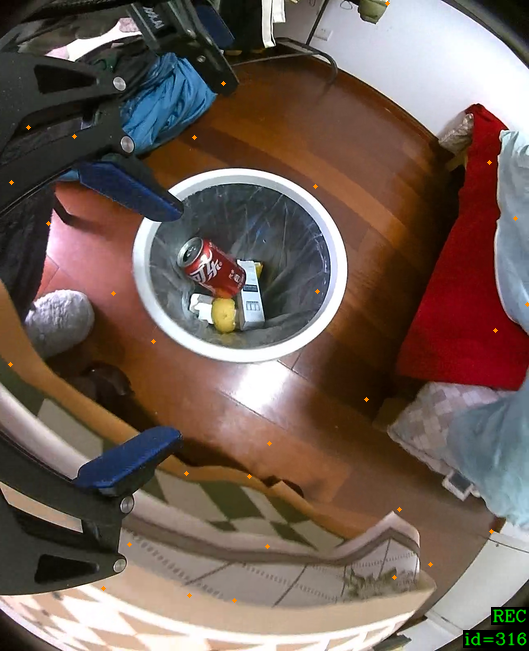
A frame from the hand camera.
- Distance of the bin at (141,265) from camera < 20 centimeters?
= nope
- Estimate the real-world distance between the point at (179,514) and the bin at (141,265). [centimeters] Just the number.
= 25.0
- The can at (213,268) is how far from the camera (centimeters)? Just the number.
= 36.5
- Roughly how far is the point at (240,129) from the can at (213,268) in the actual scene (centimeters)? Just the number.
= 59.1
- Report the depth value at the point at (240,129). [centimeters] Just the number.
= 62.0
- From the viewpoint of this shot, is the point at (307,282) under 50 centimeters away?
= yep
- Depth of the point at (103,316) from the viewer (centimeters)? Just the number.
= 47.8
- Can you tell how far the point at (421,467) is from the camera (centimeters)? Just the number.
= 56.6
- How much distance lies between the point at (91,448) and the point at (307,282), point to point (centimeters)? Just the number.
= 32.9
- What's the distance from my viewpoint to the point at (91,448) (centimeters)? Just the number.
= 16.8
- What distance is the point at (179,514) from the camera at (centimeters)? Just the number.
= 16.6
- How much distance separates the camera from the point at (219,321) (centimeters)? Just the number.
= 42.9
